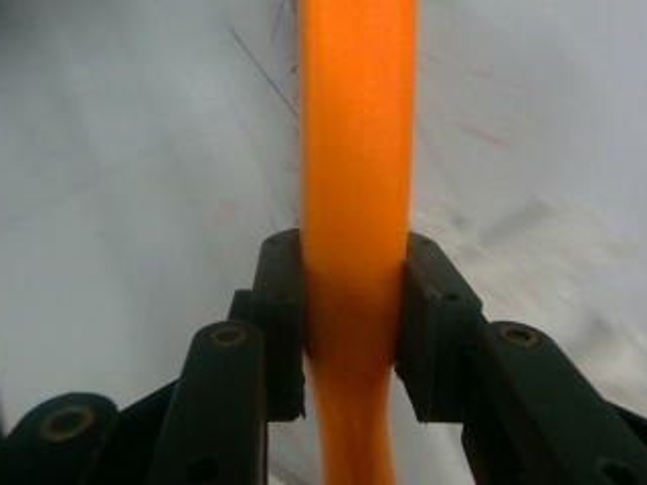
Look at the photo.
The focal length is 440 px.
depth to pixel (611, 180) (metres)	0.156
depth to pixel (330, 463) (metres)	0.100
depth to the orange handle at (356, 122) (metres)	0.084
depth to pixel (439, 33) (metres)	0.173
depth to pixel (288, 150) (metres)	0.173
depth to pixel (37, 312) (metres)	0.175
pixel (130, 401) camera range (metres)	0.165
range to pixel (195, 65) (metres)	0.185
